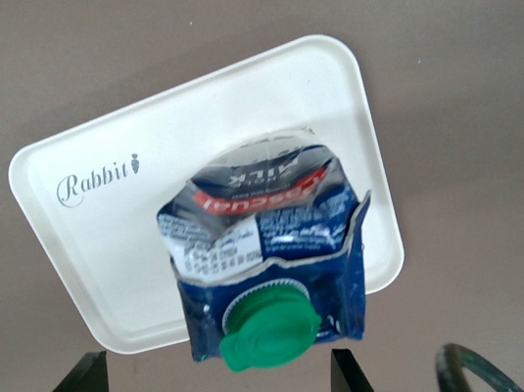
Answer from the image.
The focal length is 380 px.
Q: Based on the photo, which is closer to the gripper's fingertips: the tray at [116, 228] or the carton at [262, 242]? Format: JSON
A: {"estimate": "carton"}
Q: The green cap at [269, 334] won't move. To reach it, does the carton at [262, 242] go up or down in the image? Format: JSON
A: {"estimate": "down"}
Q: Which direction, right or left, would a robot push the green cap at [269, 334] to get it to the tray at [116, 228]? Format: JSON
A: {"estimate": "left"}
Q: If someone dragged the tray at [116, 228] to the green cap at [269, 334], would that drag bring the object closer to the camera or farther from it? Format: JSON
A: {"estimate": "closer"}
